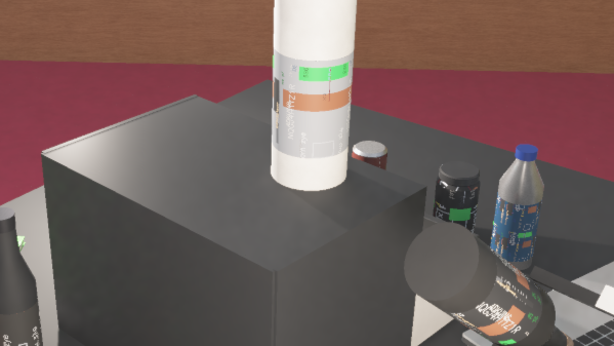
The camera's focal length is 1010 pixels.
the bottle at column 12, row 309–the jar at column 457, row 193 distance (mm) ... 681
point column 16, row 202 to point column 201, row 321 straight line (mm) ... 643
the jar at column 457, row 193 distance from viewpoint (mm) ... 1508
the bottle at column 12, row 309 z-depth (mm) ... 1144
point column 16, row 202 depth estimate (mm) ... 1619
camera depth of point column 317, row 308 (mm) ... 1065
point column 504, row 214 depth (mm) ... 1456
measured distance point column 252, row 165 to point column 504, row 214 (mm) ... 442
